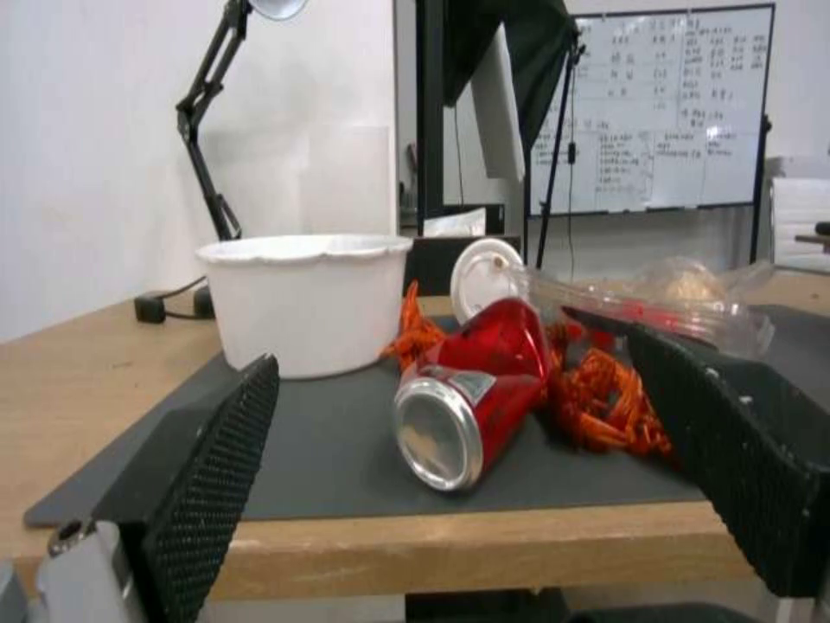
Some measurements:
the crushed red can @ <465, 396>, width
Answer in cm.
It measures about 7.6 cm.
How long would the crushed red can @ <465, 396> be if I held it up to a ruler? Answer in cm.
It's 12.9 cm long.
